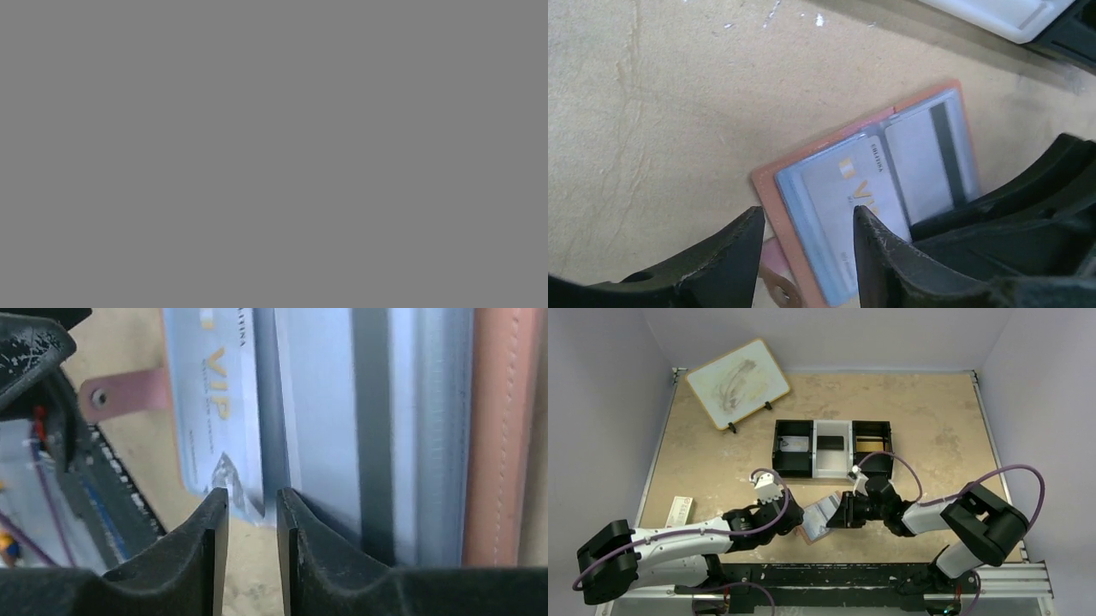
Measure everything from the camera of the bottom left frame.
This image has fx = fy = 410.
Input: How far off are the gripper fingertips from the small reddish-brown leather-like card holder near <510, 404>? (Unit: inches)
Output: Close to 3.5 inches.
